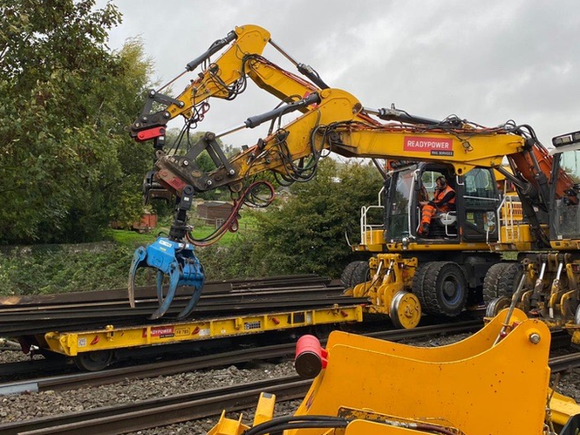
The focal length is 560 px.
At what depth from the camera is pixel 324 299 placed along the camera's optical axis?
914 centimetres

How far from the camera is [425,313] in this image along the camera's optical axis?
428 inches

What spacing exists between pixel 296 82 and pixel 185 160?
244cm

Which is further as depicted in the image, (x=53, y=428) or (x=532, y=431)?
(x=53, y=428)

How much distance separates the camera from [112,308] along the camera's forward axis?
7310mm

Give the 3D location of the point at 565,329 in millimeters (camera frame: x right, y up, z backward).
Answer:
(3919, -1588, -7943)

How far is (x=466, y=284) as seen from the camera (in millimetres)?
11032

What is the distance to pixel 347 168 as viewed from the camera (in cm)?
1665

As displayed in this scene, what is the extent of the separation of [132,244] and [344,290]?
1001 cm

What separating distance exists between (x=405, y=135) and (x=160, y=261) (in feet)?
14.2

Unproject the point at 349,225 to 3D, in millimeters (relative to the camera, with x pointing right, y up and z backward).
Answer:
(1663, -221, -15703)

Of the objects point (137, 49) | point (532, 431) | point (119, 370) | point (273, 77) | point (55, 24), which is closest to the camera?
point (532, 431)

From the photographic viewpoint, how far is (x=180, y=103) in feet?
23.7

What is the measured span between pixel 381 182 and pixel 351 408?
1347cm

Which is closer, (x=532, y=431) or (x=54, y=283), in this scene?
(x=532, y=431)

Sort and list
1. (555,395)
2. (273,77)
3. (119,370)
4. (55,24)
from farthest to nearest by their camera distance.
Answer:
1. (55,24)
2. (273,77)
3. (119,370)
4. (555,395)

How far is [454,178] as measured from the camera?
1120 centimetres

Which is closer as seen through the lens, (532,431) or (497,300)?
(532,431)

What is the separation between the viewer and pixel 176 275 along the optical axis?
6.35 m

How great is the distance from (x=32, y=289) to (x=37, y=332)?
20.4 ft

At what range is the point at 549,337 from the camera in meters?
3.15

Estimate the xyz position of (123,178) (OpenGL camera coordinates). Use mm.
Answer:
(-6401, 1506, -21518)

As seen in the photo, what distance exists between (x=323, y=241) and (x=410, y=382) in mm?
12477
